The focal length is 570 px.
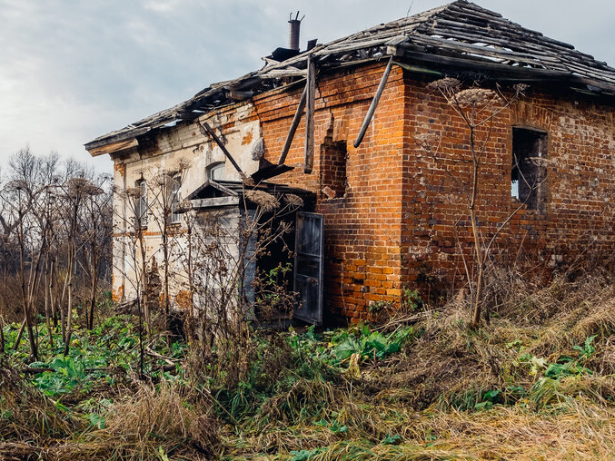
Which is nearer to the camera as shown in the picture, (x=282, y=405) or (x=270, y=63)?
(x=282, y=405)

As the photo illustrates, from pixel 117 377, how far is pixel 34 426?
1.23 metres

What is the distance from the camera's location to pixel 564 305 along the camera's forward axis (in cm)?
669

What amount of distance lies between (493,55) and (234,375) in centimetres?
620

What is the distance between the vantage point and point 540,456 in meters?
2.94

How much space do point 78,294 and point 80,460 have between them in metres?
9.08

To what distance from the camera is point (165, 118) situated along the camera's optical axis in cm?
1291

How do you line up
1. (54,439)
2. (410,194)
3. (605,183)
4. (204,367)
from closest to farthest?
1. (54,439)
2. (204,367)
3. (410,194)
4. (605,183)

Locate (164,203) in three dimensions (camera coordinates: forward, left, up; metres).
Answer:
(6.35, 1.60, 0.30)

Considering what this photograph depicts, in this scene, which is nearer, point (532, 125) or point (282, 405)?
point (282, 405)

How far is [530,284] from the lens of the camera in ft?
26.0

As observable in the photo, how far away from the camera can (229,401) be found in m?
4.66

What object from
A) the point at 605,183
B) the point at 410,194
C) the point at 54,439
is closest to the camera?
the point at 54,439

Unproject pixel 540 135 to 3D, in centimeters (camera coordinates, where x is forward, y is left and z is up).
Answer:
(890, -361, 147)

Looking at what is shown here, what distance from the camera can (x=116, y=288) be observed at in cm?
1356

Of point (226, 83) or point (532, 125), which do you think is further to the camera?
point (226, 83)

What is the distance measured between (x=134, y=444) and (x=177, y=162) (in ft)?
33.5

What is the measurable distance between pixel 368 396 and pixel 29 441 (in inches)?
103

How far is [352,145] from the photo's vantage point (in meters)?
8.53

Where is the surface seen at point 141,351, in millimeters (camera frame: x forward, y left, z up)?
(5503, 1625, -1186)

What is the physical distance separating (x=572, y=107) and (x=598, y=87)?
0.45 meters

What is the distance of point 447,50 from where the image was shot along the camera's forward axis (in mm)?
7960

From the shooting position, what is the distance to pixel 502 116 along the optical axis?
8471mm
